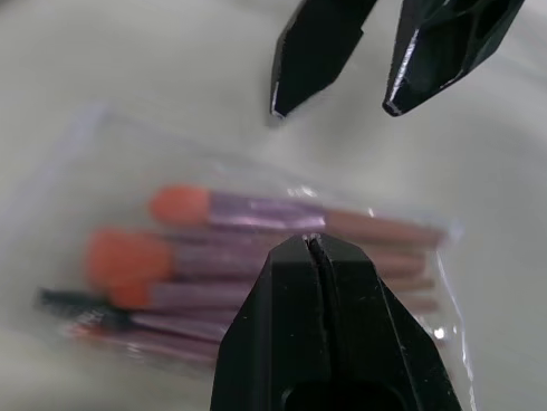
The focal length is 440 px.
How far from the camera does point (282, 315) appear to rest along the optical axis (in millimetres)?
64

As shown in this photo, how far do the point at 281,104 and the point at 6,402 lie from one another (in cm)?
12.9

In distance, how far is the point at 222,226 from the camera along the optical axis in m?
0.146

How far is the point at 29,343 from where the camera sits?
0.374 ft

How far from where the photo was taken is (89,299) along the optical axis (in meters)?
0.122

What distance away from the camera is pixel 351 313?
6.4cm

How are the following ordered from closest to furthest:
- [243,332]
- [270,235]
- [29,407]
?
[243,332] → [29,407] → [270,235]

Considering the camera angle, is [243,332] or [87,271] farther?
[87,271]

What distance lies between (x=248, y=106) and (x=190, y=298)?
4.16 inches

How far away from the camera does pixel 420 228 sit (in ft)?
0.564

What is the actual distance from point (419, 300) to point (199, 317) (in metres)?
0.075

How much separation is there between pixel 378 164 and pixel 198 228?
0.091 meters

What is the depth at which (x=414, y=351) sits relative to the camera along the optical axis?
61 mm

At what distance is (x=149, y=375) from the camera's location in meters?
0.115

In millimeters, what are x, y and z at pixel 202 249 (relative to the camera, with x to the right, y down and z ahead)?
(-22, 14, 138)

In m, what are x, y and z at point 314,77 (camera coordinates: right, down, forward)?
(0.016, -0.050, 0.174)

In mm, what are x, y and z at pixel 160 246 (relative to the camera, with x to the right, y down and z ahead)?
(-35, 13, 136)

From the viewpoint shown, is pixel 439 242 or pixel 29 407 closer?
pixel 29 407

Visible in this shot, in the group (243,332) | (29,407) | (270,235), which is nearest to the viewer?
(243,332)

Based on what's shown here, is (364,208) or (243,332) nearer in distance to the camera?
(243,332)

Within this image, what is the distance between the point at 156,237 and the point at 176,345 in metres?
0.037

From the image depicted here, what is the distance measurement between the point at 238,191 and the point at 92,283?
63 millimetres

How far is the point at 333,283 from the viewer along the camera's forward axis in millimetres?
70
